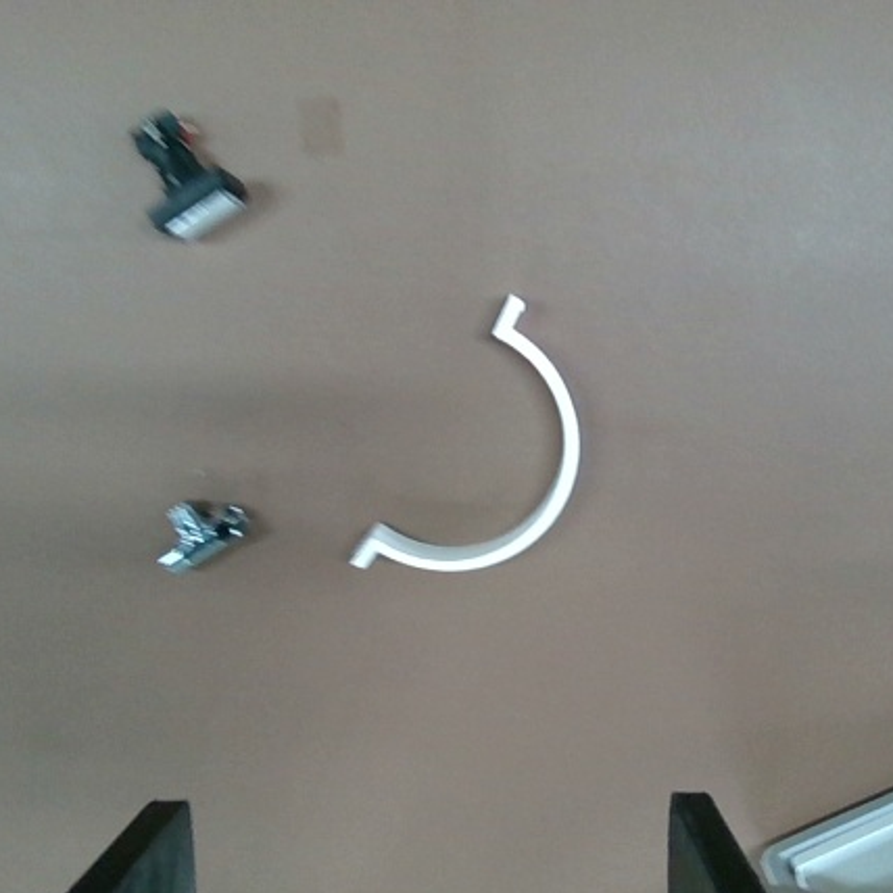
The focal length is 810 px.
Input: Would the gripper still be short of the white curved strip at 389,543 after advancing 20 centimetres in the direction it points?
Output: yes
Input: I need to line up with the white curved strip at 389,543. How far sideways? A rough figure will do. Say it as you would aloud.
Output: five centimetres to the left
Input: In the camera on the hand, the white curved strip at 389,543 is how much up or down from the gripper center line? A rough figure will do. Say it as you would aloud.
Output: one centimetre up
